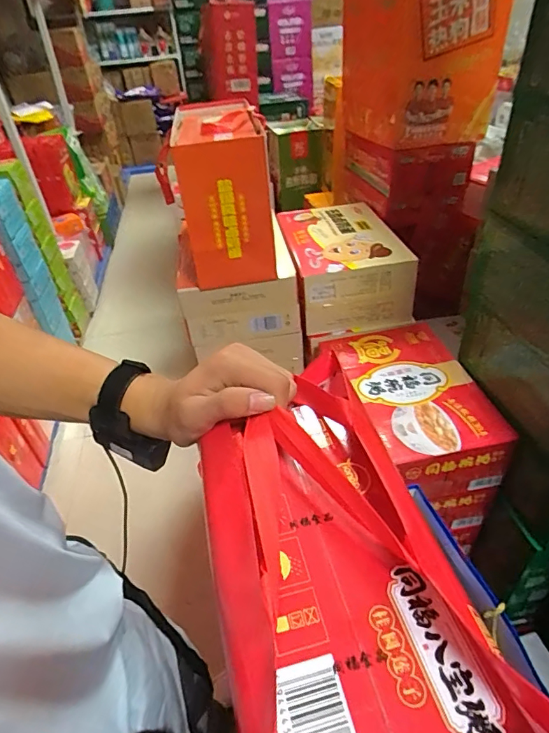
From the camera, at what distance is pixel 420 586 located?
244 mm

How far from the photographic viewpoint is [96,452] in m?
1.829

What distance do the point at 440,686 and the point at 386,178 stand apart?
3.779 ft

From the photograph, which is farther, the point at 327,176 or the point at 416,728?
the point at 327,176

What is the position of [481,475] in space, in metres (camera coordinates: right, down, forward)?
(0.366, 0.192, 0.791)

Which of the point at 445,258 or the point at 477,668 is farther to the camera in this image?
the point at 445,258

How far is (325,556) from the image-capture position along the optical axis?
10.32 inches

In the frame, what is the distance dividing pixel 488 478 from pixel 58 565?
0.733 m

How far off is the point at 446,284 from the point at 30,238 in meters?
1.689

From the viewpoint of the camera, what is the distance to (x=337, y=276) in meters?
0.952

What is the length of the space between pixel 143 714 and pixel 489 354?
0.765 m

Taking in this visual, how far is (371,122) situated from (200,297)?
2.237 ft

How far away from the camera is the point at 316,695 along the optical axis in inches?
8.22

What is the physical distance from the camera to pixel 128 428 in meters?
0.379

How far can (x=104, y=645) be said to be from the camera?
0.280 m

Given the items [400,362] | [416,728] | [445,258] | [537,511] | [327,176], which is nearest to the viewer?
[416,728]

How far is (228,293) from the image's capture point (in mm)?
932

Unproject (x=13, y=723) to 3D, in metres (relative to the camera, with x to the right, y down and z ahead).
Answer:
(-0.116, 0.158, 0.198)

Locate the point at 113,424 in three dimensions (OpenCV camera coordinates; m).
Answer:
(-0.136, 0.049, 0.380)

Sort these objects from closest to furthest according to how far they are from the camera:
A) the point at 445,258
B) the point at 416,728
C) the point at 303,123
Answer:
1. the point at 416,728
2. the point at 445,258
3. the point at 303,123

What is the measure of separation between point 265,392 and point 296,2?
264.6 cm

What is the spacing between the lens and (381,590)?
0.804ft

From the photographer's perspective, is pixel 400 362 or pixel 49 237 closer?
pixel 400 362
